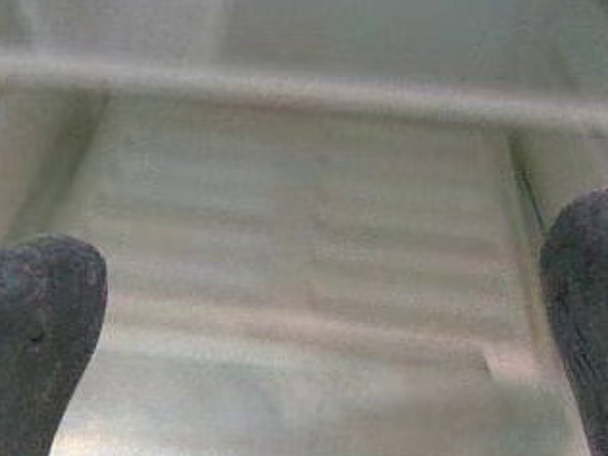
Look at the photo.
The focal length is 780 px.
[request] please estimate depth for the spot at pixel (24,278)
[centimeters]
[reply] 8.1 cm
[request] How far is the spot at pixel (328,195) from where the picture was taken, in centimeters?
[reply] 55.1 cm
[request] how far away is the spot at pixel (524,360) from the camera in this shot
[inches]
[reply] 18.1 in
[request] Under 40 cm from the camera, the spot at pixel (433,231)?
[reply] nope
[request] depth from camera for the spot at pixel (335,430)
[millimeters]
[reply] 510 mm
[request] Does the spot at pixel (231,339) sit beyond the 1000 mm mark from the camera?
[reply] nope
